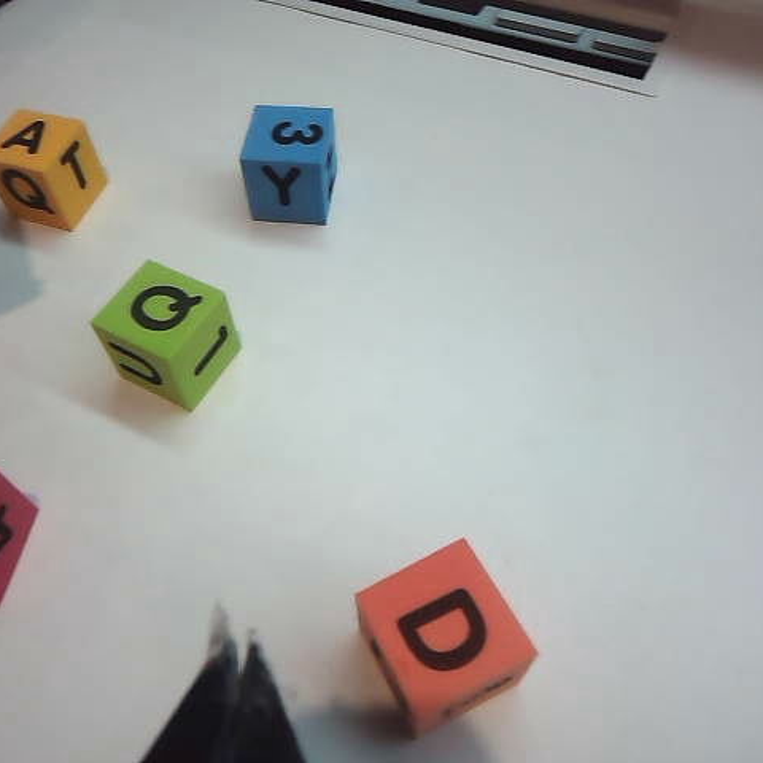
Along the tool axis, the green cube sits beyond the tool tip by two hundred fifty-eight millimetres.
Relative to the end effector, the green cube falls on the left.
